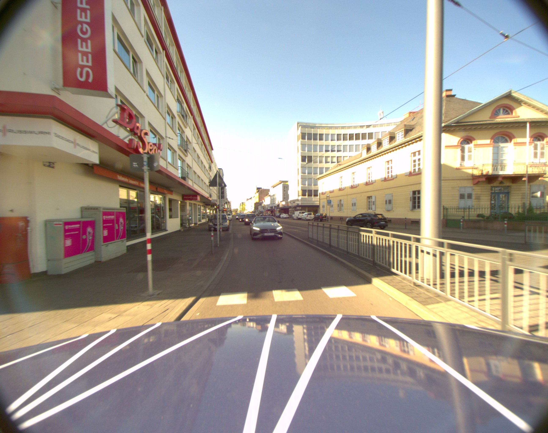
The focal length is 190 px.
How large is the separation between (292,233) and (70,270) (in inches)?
467

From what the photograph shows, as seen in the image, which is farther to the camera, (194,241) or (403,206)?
(403,206)

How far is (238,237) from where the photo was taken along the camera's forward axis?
13782 mm

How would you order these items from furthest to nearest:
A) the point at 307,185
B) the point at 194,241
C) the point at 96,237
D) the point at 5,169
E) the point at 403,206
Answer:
the point at 307,185 > the point at 403,206 > the point at 194,241 > the point at 96,237 > the point at 5,169

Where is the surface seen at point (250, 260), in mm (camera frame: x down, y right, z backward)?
(1530, -899, -7118)

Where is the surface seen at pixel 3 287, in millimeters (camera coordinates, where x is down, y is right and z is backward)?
(1461, -5811, -4114)

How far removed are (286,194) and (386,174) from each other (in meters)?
51.8

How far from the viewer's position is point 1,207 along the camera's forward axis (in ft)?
14.4

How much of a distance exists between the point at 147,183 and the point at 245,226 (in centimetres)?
1505

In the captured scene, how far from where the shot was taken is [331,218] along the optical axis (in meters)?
37.6

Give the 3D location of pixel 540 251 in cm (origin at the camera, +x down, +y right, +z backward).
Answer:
(124, 991, -719)

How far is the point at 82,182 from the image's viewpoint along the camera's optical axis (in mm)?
5983

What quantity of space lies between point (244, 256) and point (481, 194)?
21.9 m

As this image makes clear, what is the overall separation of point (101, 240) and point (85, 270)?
92 cm

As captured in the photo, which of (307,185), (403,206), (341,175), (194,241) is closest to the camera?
(194,241)

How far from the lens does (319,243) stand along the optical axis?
9.02 metres

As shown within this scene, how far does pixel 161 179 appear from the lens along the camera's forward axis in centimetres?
916

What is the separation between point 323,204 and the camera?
133ft

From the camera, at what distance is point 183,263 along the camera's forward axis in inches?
254

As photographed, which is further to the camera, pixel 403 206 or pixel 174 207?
pixel 403 206

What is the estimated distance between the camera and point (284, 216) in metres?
57.3

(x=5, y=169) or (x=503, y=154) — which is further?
(x=503, y=154)

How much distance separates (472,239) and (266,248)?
12529mm
